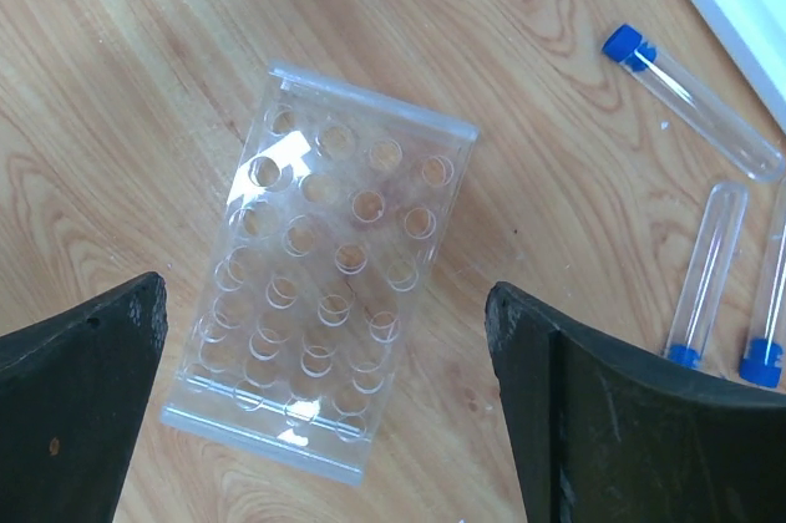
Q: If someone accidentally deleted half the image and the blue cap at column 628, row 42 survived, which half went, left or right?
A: left
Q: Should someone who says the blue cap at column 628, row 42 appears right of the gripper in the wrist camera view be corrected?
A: no
